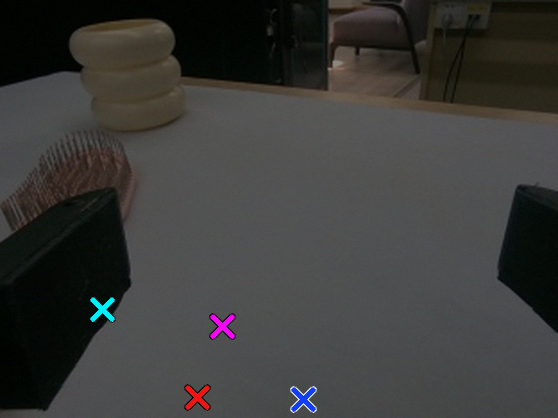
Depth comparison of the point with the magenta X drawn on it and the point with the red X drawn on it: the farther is the point with the magenta X drawn on it.
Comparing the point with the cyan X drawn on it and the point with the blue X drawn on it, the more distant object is the point with the blue X drawn on it.
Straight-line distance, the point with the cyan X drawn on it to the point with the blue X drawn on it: 98 millimeters.
